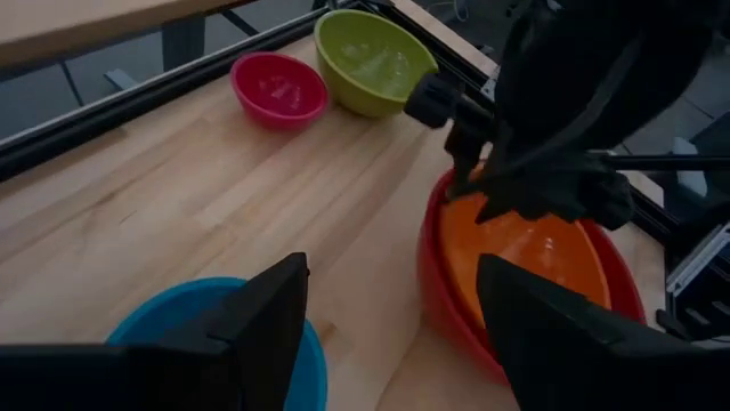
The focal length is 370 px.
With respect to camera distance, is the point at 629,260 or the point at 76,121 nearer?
the point at 76,121

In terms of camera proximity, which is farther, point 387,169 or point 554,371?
point 387,169

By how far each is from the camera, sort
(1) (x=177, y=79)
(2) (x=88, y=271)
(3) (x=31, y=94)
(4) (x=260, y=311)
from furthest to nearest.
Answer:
(3) (x=31, y=94)
(1) (x=177, y=79)
(2) (x=88, y=271)
(4) (x=260, y=311)

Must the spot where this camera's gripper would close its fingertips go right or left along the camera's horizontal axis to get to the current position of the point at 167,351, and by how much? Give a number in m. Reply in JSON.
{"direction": "left", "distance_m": 0.032}

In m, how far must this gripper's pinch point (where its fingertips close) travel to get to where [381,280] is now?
0.31

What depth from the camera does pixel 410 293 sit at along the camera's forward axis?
418 mm

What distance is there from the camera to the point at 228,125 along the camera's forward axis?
451 millimetres

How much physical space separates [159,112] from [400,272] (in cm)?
33.5

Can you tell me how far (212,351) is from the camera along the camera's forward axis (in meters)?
0.05

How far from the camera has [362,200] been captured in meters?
0.47

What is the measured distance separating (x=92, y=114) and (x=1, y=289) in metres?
0.18

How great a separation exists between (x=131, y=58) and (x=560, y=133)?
1.68 m

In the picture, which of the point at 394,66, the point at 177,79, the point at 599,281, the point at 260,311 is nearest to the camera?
the point at 260,311

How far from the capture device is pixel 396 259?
0.44m

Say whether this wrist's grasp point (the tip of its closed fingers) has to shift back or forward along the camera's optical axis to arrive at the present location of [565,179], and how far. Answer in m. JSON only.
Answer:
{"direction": "forward", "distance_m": 0.129}

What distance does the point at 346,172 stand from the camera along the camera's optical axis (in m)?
0.48

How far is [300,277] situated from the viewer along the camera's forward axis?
0.09m

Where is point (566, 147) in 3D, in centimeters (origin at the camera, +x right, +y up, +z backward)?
(11.6, 3.6, -21.5)

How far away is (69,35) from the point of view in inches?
15.70

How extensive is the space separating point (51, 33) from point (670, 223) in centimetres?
94.6

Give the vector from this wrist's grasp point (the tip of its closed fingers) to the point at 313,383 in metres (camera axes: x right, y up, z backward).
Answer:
(-0.051, -0.111, -0.165)

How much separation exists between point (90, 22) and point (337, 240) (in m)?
0.37

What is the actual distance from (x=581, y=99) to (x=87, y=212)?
0.40 metres

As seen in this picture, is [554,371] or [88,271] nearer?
[554,371]

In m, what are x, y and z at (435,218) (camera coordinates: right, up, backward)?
(0.065, -0.009, -0.361)

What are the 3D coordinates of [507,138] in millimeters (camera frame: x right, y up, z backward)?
(92, 47, -245)

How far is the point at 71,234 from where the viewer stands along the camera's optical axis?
0.32m
